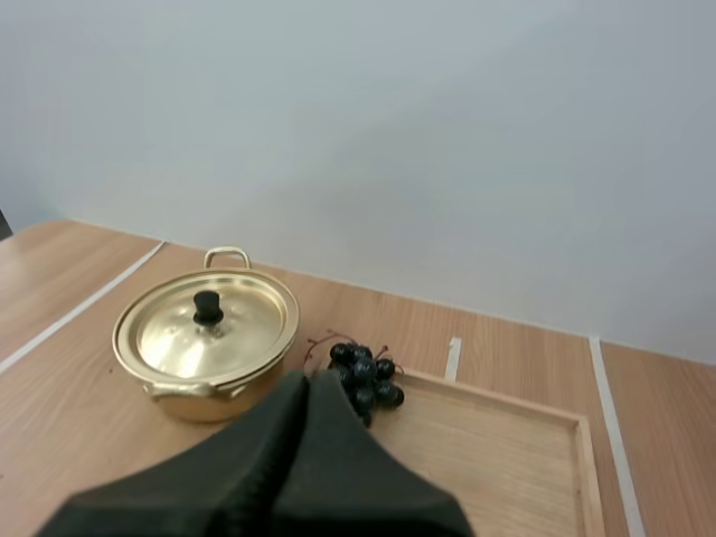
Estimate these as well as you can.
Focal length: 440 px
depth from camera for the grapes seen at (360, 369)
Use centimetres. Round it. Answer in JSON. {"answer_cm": 38}
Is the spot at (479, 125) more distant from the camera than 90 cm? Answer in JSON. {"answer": false}
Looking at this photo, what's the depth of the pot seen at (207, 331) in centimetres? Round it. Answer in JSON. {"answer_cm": 40}
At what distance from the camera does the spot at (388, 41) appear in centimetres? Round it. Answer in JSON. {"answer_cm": 42}
